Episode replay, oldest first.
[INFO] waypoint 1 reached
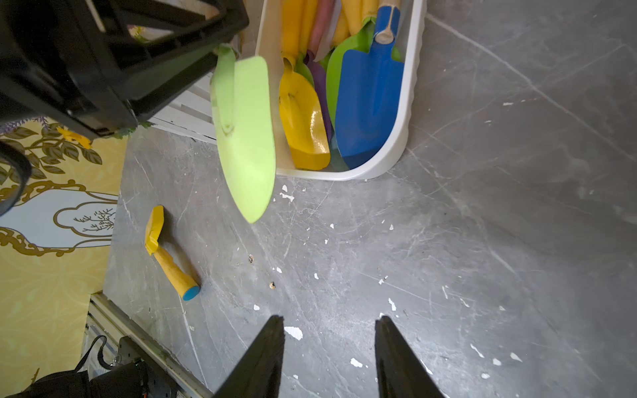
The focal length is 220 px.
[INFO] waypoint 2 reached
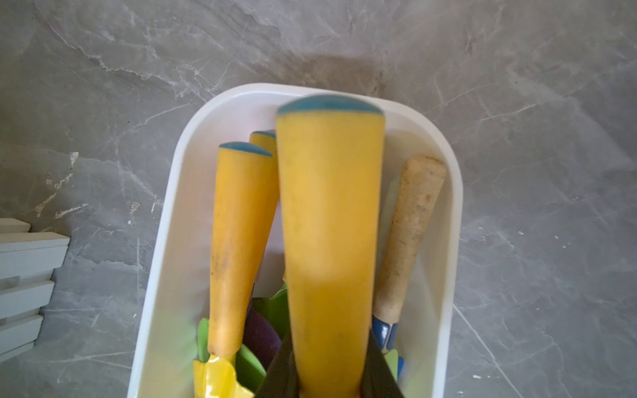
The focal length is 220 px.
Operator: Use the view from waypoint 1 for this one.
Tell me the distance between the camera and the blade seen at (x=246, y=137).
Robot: The blade seen at (x=246, y=137) sits about 5.4 in away.
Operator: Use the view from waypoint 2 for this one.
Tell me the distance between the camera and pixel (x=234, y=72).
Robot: Around 7.9 in.
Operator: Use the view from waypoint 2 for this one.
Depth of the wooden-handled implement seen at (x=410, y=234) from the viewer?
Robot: Maybe 4.9 in.
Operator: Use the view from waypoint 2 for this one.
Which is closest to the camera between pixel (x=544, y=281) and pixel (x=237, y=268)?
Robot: Should be pixel (x=237, y=268).
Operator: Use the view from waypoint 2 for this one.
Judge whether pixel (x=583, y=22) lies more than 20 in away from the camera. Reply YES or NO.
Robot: NO
